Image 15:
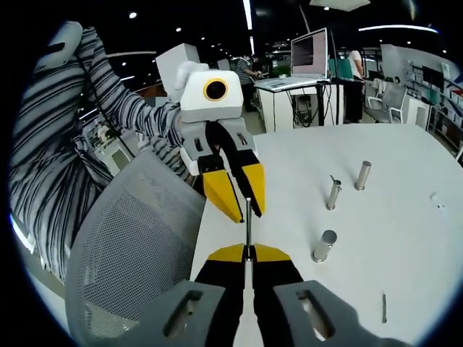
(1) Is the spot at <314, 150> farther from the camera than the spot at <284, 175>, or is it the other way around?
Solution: Seen from the camera, of the spot at <314, 150> and the spot at <284, 175> the further one is the spot at <314, 150>.
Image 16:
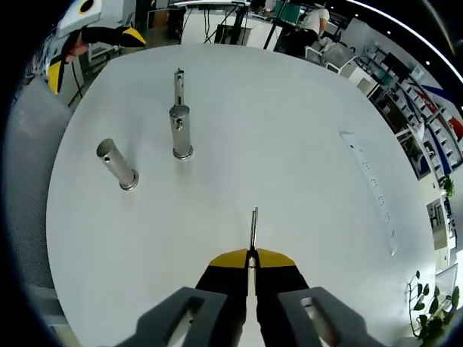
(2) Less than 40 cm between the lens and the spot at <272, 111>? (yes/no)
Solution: Yes
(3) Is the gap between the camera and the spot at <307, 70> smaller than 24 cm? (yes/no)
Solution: No
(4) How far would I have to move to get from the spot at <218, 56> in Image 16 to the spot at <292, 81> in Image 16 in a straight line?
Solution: The distance separating the spot at <218, 56> in Image 16 and the spot at <292, 81> in Image 16 is roughly 21 cm.
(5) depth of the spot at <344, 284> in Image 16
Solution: From the lens, the spot at <344, 284> in Image 16 is about 14 cm away.
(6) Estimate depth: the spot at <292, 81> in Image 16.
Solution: The scene depth at the spot at <292, 81> in Image 16 is 36 cm.
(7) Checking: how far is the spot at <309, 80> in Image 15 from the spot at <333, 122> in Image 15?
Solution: The 3D distance between the spot at <309, 80> in Image 15 and the spot at <333, 122> in Image 15 comes to 163 cm.
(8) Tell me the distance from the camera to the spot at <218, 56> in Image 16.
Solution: The image puts the spot at <218, 56> in Image 16 at a depth of 36 cm.
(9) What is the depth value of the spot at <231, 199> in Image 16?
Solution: The image puts the spot at <231, 199> in Image 16 at a depth of 18 cm.
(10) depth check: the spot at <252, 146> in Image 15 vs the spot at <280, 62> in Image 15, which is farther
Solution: From the camera's viewpoint, the farther of the spot at <252, 146> in Image 15 and the spot at <280, 62> in Image 15 is the spot at <280, 62> in Image 15.
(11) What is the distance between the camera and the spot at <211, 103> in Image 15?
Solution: From the lens, the spot at <211, 103> in Image 15 is about 16 cm away.
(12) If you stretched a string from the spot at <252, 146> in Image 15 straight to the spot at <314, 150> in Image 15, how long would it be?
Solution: The segment joining the spot at <252, 146> in Image 15 and the spot at <314, 150> in Image 15 has a length of 31 cm.
